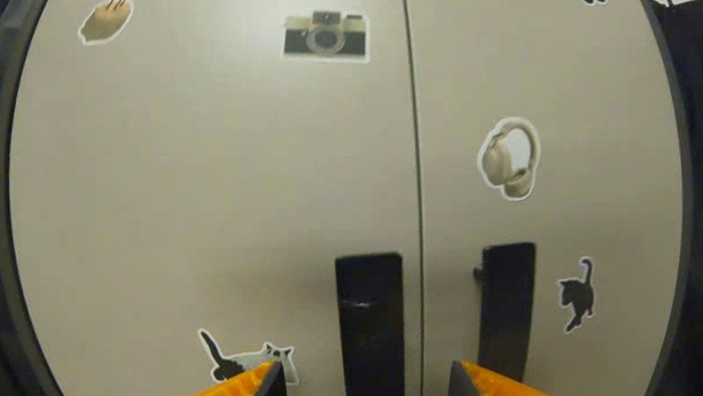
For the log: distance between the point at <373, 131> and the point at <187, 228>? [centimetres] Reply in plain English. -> The straight-line distance between the point at <373, 131> and the point at <187, 228> is 10.3 cm.
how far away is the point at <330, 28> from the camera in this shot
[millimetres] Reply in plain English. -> In this image, the depth of the point at <330, 28> is roughly 172 mm.
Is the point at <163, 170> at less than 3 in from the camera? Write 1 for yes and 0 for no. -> 0
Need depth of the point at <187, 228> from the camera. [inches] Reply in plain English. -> The camera sees the point at <187, 228> at a depth of 6.3 in.
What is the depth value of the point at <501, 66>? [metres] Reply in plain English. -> The camera sees the point at <501, 66> at a depth of 0.186 m.
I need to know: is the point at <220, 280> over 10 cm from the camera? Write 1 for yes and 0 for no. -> 1
